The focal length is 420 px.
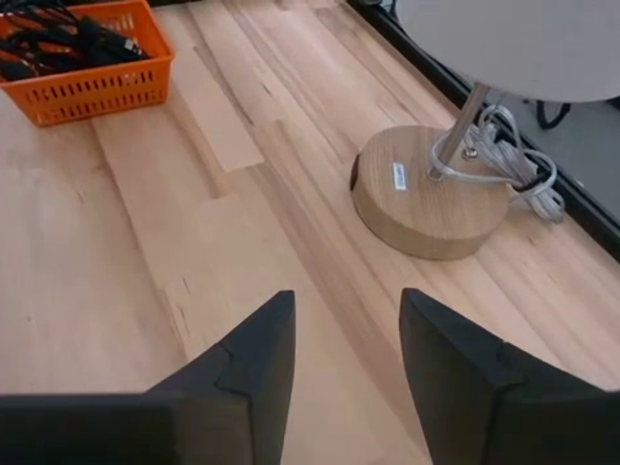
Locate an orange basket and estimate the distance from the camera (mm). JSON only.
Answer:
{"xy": [96, 79], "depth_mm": 376}

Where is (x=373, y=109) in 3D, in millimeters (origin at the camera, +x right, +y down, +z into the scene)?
(73, -141, 480)

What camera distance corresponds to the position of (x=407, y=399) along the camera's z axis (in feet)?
0.960

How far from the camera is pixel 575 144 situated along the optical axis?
198.0 cm

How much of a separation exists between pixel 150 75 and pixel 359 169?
0.221 metres

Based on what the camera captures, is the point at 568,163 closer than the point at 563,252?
No

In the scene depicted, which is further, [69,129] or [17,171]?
[69,129]

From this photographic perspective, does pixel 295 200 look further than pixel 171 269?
Yes

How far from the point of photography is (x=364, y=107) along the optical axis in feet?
1.571

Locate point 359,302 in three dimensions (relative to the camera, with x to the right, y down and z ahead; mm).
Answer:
(40, 56, 332)

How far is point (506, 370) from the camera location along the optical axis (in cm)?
6.5

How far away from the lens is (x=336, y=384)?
29.2 cm

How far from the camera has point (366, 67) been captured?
52.7 centimetres

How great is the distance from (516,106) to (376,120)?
6.428 feet

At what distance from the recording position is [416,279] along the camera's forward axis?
35.2 centimetres

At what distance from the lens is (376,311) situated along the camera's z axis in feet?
1.081

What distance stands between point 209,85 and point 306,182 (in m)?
0.171

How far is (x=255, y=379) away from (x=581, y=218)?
1.472ft
